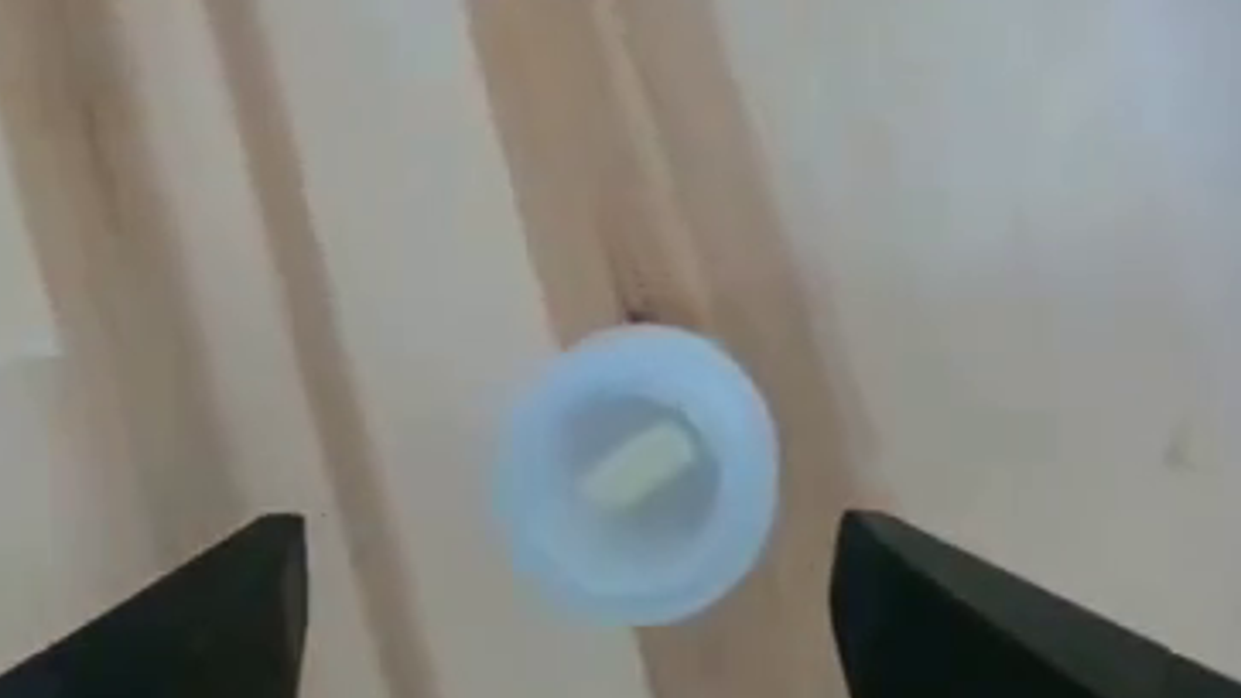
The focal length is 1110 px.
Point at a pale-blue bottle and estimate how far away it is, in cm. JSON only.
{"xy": [637, 473], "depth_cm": 12.0}
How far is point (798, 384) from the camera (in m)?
0.174
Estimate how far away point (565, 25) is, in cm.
17.9
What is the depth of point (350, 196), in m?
0.189
